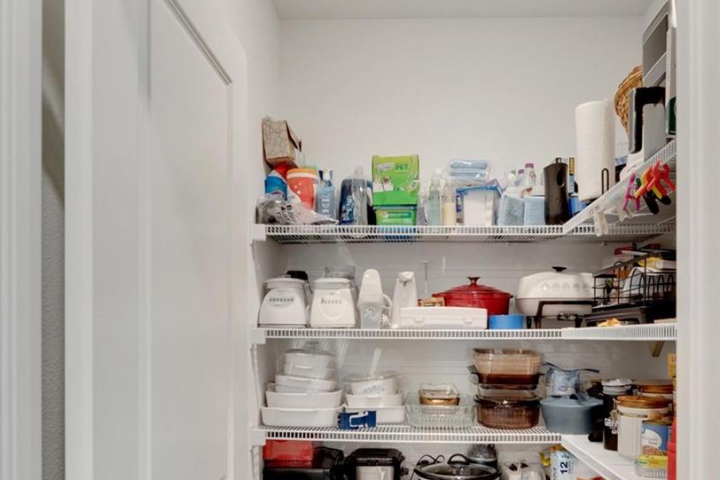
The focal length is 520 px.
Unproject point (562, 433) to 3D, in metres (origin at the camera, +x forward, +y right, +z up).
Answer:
(1.54, 0.67, -0.64)

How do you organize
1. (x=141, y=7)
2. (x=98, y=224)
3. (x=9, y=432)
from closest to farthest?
(x=9, y=432)
(x=98, y=224)
(x=141, y=7)

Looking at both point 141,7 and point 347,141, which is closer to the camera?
point 141,7

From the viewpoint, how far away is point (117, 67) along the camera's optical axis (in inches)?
31.1

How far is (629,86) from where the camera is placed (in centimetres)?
130

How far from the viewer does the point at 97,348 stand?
68 centimetres

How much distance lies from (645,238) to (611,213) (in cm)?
59

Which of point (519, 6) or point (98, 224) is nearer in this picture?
point (98, 224)

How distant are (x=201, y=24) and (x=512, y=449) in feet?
5.59

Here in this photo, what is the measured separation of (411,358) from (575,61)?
4.45ft

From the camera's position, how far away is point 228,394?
1.12m

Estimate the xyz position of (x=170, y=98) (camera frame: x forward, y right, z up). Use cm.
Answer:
(96, -30, 22)

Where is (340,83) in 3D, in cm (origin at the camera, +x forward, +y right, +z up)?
(222, -5, 60)

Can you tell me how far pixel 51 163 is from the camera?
2.52ft

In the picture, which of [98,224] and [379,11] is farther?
[379,11]

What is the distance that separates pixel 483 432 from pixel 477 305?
0.44 m

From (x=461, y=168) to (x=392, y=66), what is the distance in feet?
1.84

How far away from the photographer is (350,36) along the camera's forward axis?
7.35 feet

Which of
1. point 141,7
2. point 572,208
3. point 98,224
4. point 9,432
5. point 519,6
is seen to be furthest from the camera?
point 519,6

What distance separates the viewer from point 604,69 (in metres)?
2.08

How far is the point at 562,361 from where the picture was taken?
1.93 metres

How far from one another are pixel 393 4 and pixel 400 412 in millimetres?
1539

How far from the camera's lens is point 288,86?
7.39 ft
